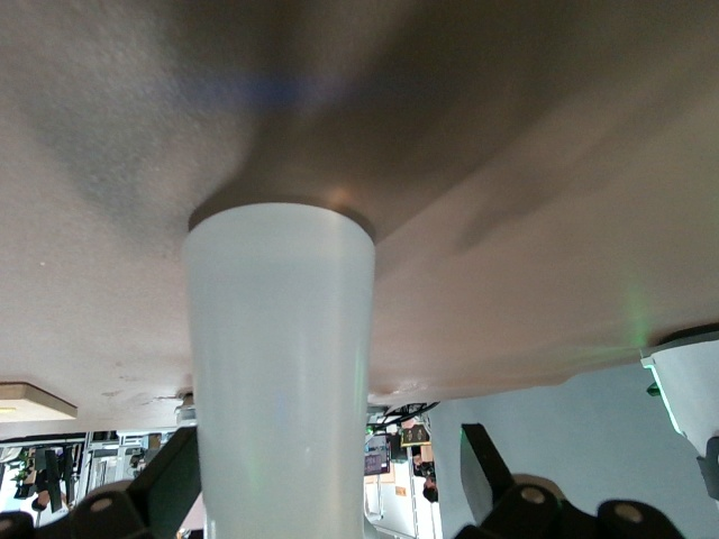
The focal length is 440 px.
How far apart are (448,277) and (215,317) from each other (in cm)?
12.6

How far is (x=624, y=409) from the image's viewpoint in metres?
1.292

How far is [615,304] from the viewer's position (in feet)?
0.983

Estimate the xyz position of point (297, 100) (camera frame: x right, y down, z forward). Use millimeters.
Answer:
(-14, -38, 96)

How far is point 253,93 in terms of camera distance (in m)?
0.093

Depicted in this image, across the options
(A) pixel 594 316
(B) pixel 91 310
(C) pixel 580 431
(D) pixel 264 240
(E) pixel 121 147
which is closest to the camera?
(E) pixel 121 147

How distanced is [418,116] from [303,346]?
2.84 inches

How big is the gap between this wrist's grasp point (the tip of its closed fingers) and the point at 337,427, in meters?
0.032

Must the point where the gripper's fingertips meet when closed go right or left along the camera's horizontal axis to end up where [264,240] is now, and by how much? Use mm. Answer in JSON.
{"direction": "left", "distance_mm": 19}

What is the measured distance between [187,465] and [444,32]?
13.8 centimetres

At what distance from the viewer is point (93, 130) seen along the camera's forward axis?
3.99 inches

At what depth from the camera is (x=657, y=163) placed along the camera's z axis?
131mm

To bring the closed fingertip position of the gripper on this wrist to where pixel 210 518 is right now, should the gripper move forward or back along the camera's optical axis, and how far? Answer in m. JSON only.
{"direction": "back", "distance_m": 0.033}

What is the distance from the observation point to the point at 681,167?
134 mm

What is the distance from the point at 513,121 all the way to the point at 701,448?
46.2 cm

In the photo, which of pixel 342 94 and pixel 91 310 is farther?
pixel 91 310

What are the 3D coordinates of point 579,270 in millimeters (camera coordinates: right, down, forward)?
(111, -1, 221)

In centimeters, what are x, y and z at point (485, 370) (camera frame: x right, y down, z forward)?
(17.1, 13.6, 60.0)

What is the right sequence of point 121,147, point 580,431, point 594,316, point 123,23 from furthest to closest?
point 580,431 > point 594,316 > point 121,147 > point 123,23

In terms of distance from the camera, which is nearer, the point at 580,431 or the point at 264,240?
the point at 264,240

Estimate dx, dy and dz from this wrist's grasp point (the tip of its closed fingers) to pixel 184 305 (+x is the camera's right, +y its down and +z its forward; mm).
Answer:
(-85, -41, 71)

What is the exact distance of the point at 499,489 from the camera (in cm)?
11.2

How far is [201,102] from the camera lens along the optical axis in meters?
0.095

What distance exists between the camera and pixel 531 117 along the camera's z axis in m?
0.107

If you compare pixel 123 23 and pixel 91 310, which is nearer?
pixel 123 23

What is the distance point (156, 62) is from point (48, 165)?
0.171 feet

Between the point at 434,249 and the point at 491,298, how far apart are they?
0.095m
